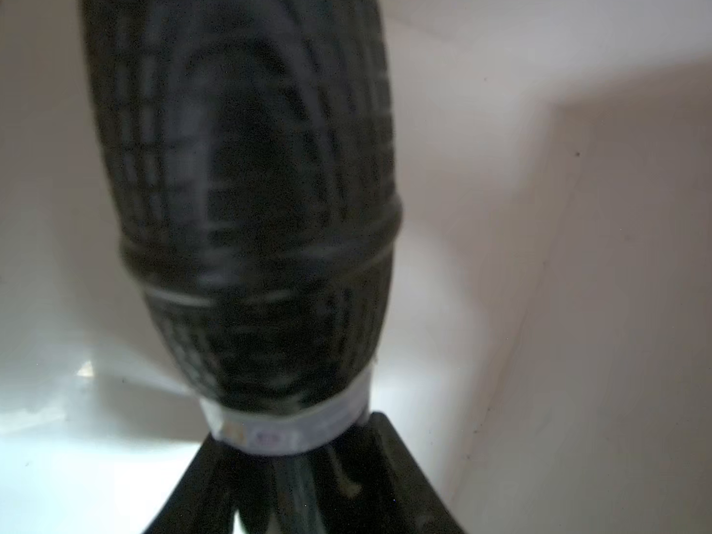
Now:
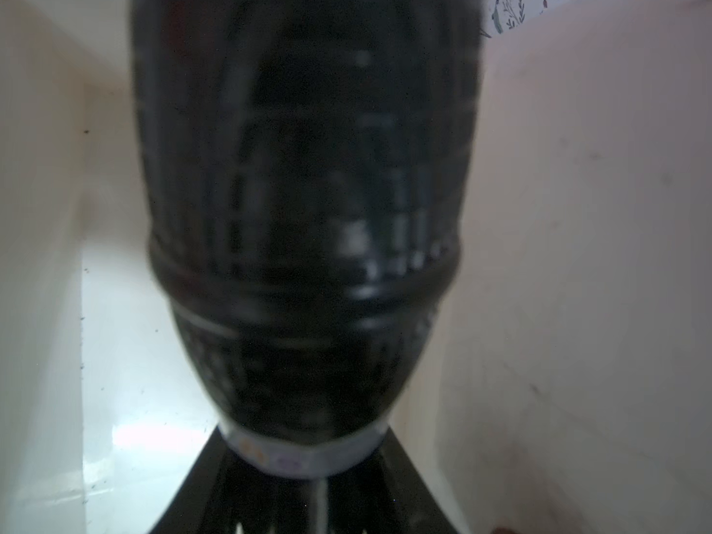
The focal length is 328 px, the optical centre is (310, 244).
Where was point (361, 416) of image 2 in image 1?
on the gripper
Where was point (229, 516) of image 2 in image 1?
on the gripper
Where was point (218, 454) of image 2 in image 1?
on the gripper
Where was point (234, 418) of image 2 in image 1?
on the gripper
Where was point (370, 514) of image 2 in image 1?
on the gripper
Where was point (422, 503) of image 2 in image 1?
on the gripper
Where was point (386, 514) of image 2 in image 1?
on the gripper
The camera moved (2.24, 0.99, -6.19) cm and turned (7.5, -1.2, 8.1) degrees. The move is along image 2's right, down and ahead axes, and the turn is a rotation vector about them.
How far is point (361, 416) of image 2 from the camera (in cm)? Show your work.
Match in image 1: it moves with the camera, so can't triangulate
Estimated depth ≈ 6.3 cm
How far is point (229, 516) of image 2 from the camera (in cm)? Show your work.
Match in image 1: it moves with the camera, so can't triangulate
Estimated depth ≈ 7.3 cm
